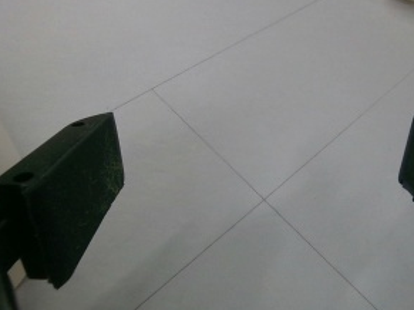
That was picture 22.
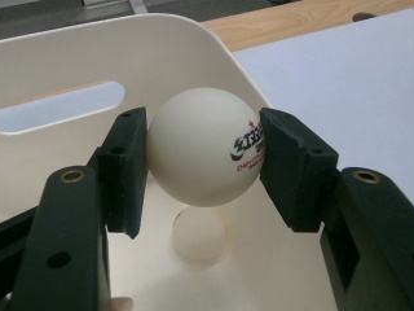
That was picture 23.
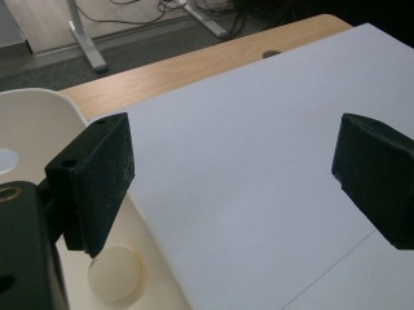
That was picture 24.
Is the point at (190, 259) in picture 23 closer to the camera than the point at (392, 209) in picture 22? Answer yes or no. No.
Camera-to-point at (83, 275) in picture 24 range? About 24.9 cm.
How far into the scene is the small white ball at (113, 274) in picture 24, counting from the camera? About 23.2 cm.
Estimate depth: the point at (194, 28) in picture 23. About 14.5 cm.
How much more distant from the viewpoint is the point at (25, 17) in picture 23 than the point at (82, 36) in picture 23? About 132.0 cm.
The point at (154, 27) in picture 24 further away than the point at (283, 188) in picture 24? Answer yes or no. Yes.
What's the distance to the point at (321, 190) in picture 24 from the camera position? About 31.9 cm.
